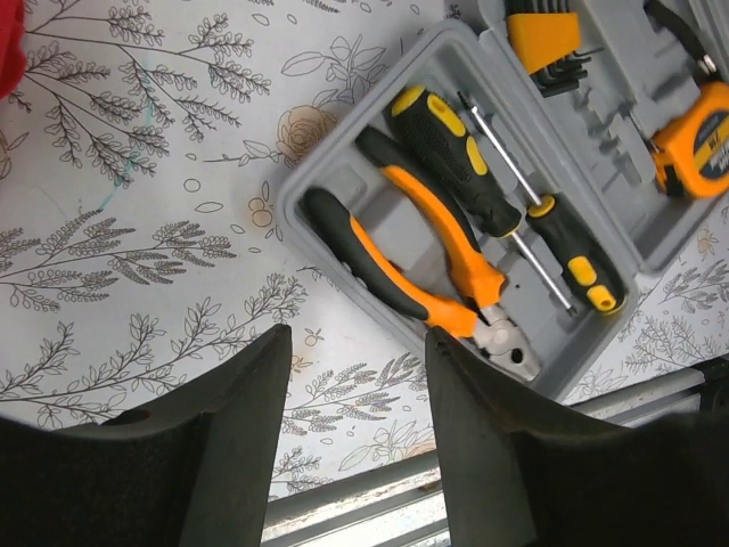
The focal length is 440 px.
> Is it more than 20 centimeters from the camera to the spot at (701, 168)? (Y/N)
Y
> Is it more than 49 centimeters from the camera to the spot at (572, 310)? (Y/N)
N
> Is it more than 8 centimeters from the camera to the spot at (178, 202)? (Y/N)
Y
